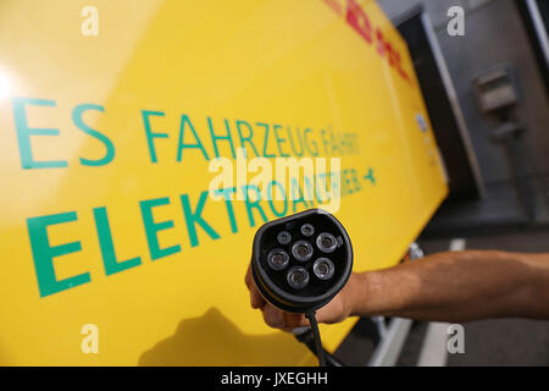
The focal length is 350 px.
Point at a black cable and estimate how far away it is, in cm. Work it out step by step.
Location: (316, 339)
Endpoints: (310, 312), (323, 365)
Apparent size = √((323 − 310)² + (365 − 312)²) = 55 px
True size ≈ 3.8 cm
Depth = focal length × true size ÷ apparent size = 350 × 3.8 ÷ 55 = 24.2 cm
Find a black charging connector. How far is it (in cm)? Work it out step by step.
Location: (301, 264)
Endpoints: (301, 213), (321, 364)
Apparent size = √((321 − 301)² + (364 − 213)²) = 152 px
True size ≈ 9.7 cm
Depth = focal length × true size ÷ apparent size = 350 × 9.7 ÷ 152 = 22.3 cm
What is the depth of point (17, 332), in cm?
19.4
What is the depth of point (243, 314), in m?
0.31
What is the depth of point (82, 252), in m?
0.22
